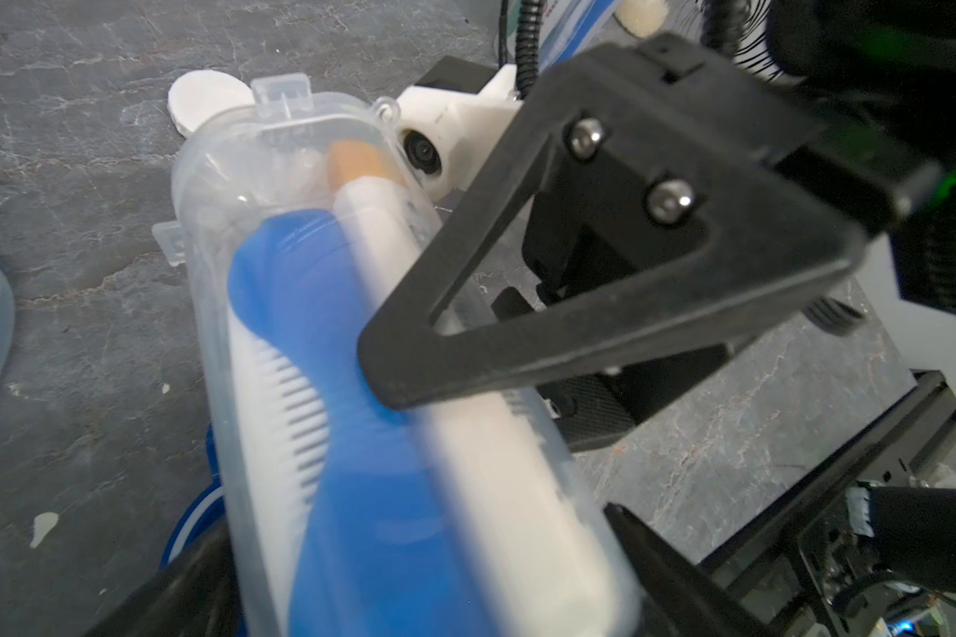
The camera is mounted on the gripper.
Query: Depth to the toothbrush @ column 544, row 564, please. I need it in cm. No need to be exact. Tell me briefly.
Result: Around 6cm.
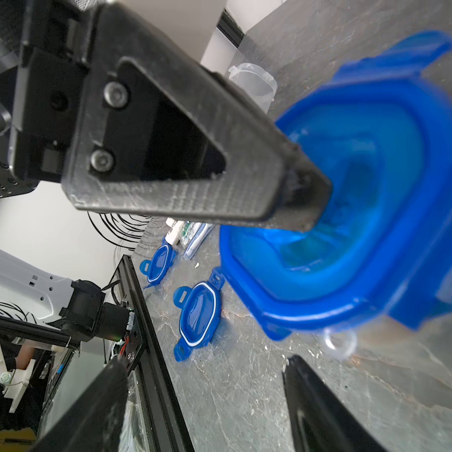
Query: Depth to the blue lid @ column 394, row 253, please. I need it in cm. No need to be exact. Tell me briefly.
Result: Around 6cm.
